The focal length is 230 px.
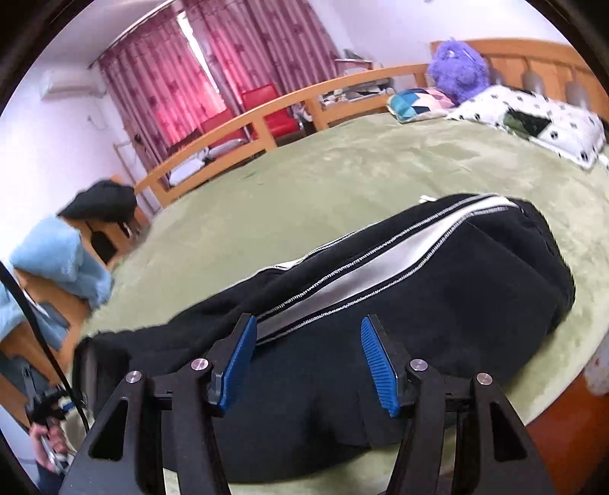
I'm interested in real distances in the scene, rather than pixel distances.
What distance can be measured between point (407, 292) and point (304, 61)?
8.458 feet

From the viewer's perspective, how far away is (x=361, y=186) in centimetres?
49.0

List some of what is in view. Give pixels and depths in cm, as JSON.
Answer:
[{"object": "pants", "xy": [437, 304], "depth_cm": 19.8}]

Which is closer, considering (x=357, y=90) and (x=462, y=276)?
(x=462, y=276)

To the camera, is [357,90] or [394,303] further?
[357,90]

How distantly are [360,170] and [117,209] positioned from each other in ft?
3.25

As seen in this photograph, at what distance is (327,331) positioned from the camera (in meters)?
0.23

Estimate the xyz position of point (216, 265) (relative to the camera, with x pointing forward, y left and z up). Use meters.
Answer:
(0.472, 0.198, -0.013)

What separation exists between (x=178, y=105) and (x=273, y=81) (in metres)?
1.02

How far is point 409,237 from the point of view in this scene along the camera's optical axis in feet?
0.76

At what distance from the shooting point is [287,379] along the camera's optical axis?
20.2 centimetres

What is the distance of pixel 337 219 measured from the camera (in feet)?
1.40

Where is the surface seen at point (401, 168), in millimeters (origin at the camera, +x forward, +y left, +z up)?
(486, -214, 209)

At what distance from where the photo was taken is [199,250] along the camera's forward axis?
1.849 feet

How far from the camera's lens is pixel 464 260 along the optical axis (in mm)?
206

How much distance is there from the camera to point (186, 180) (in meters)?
1.05

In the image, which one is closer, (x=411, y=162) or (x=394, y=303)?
(x=394, y=303)

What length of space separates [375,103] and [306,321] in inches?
46.35
